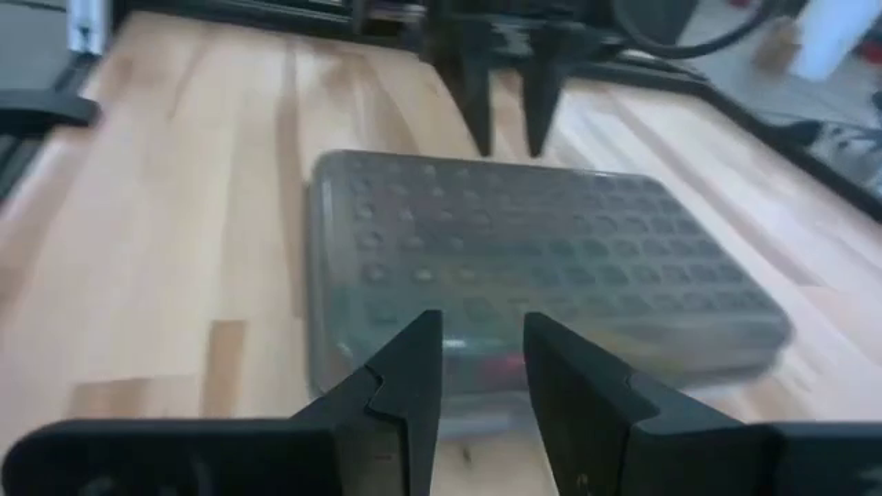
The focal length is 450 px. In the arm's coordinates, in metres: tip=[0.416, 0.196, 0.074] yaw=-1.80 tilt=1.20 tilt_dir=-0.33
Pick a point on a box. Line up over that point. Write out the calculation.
Box: pixel (536, 255)
Spot straight below the gripper: (407, 476)
Offset right in the image: about 0.038 m
Offset up in the image: about 0.069 m
Image right, in the arm's axes = (cos(yaw), sin(yaw)) = (cos(-1.80), sin(-1.80)) = (-0.227, -0.974)
Image up, in the arm's axes = (-sin(yaw), cos(yaw)) = (0.974, -0.227)
Move = offset right * image right + offset up * image up = 0.038 * (-0.227, -0.974) + 0.069 * (0.974, -0.227) = (0.059, -0.053) m
Target = tip + move = (0.416, 0.196) + (0.059, -0.053) = (0.475, 0.143) m
Distance to move = sqrt(0.059^2 + (-0.053)^2) = 0.079 m
Lined up before moving (within 0.02 m)? 0.079 >= 0.02, so no
